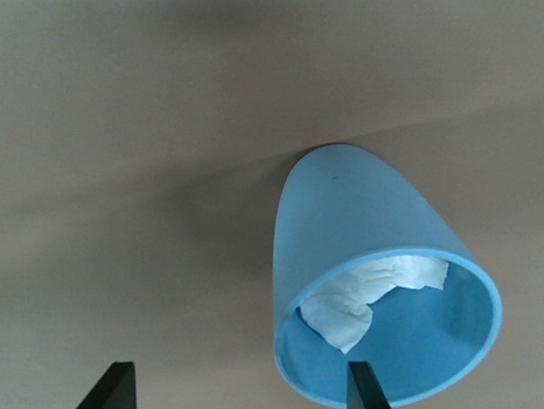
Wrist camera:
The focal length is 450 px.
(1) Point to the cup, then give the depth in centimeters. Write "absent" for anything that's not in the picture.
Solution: (383, 285), 20.3 cm
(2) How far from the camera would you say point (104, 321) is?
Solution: Point (104, 321) sits about 27.9 cm away.
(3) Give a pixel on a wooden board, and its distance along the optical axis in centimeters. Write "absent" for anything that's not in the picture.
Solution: absent
